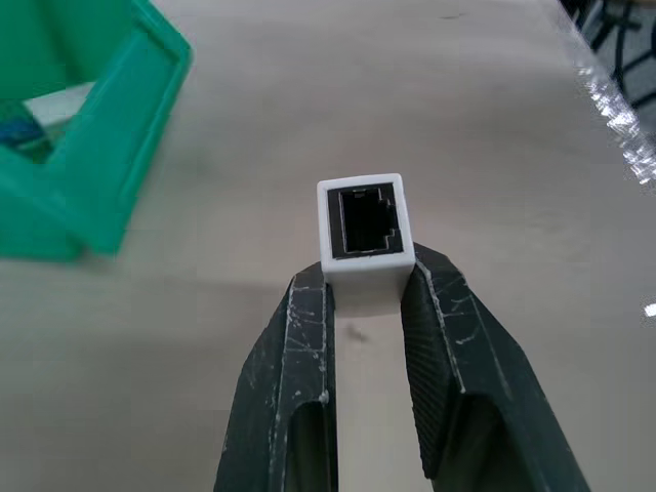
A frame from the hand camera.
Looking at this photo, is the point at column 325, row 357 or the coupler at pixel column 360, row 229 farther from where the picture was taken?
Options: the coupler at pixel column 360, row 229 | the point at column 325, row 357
the coupler at pixel column 360, row 229

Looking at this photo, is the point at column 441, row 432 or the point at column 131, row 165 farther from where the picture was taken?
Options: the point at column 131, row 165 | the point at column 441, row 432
the point at column 131, row 165

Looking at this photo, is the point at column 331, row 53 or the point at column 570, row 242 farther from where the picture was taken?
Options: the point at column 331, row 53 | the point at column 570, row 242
the point at column 331, row 53

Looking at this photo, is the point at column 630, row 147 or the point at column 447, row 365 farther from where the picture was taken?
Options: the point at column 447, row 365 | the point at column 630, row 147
the point at column 630, row 147

